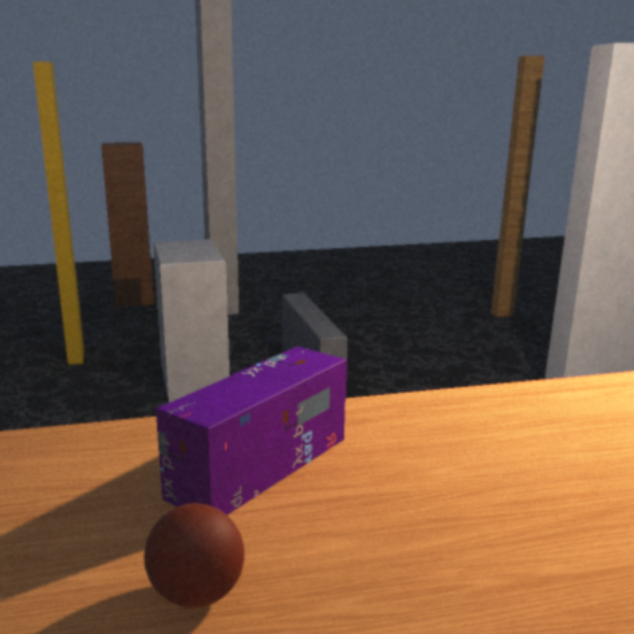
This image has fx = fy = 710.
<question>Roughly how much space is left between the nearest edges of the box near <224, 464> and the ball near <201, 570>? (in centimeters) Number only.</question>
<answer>5.0</answer>
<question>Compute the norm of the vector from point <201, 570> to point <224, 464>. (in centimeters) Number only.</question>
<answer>12.7</answer>
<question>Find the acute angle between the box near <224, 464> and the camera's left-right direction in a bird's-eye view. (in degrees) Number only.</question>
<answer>54</answer>
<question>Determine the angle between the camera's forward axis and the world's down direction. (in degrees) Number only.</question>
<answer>73</answer>
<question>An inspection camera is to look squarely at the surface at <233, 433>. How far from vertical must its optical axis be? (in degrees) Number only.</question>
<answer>90</answer>
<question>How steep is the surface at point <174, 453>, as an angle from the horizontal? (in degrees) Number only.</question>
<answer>90</answer>
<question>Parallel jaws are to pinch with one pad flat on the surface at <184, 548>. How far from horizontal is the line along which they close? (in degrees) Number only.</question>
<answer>42</answer>
